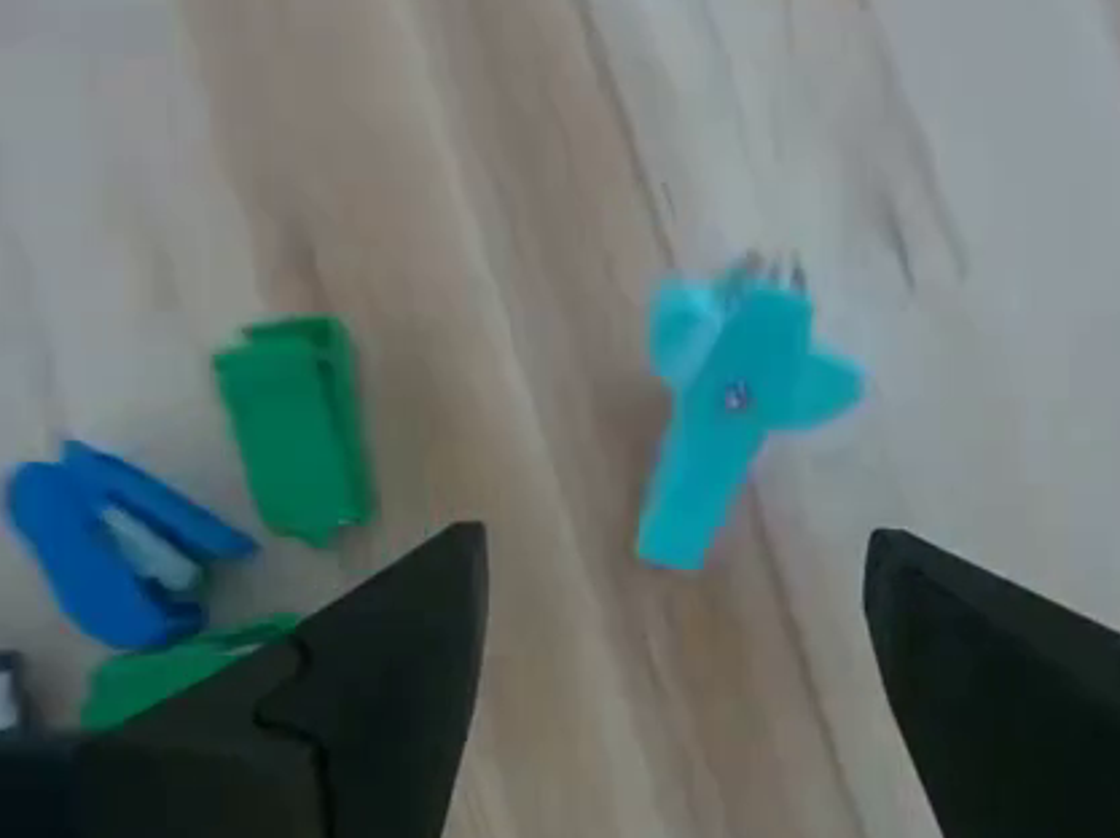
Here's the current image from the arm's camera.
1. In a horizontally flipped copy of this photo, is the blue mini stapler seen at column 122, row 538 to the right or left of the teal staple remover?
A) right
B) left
A
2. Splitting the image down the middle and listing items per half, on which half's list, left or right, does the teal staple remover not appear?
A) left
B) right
A
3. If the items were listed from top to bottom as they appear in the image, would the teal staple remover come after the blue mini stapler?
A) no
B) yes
A
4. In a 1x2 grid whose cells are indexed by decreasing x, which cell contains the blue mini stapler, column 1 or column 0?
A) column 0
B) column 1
B
